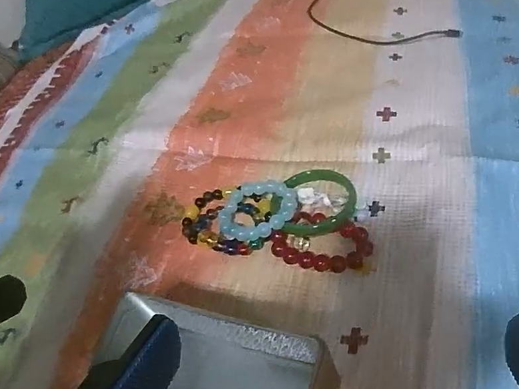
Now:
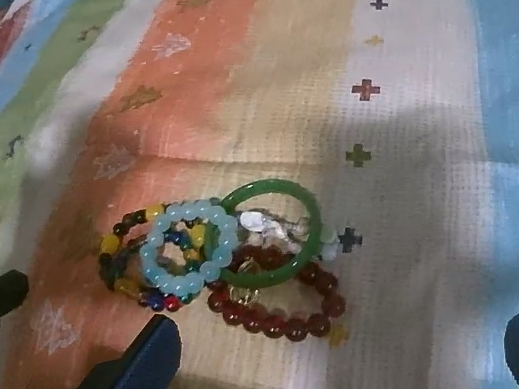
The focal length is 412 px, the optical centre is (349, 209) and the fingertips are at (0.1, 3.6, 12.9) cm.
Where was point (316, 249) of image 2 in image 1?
[352, 213]
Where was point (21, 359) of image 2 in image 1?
[102, 295]
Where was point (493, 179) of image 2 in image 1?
[476, 167]
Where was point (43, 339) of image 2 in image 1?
[127, 279]
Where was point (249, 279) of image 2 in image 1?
[304, 229]
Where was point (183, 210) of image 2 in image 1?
[254, 187]
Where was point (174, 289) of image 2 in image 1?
[247, 236]
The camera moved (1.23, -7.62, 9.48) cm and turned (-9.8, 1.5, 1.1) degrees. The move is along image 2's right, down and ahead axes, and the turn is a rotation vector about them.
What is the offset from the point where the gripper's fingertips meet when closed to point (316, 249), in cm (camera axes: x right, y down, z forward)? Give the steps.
Same point in image 1: (352, 213)
Lens distortion: small
With the camera's turn undone = (352, 213) rotated by (9.8, -1.5, -1.1) degrees = (341, 142)
Parallax in y = 142 − 249 = -107 px
Pixels from centre = 142 − 209 = -67 px
Depth = (focal length × move down − pixels from centre × move ahead) ÷ parallax = (412 × (-7.62) − (-67) × 9.48) ÷ (-107) = (-3139.44 − (-635.16)) ÷ (-107) = -2504.28 ÷ (-107) = 23.4 cm
Right of the camera = (x − centre x) × depth ÷ focal length = (316 − 349) × 23.4 ÷ 412 = -1.9 cm
Down from the camera = (y − centre y) × depth ÷ focal length = (249 − 209) × 23.4 ÷ 412 = 2.3 cm
Offset = (right, down, depth) − fingertips = (-1.9, 2.3, 23.4) − (0.1, 3.6, 12.9) = (-2.0, -1.3, 10.5) cm
If I closed now, would that point be between the fingertips? no
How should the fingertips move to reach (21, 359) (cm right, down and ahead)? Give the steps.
Same point in image 1: (102, 295)
Lens distortion: too large to triangulate
Depth ≈ 20.3 cm
Right of the camera ≈ -22.8 cm
Down from the camera ≈ 10.4 cm
Offset = (right, down, depth) − fingertips = (-22.8, 10.4, 20.3) − (0.1, 3.6, 12.9) = (-22.9, 6.8, 7.4) cm
If I closed now, would that point be between the fingertips? no
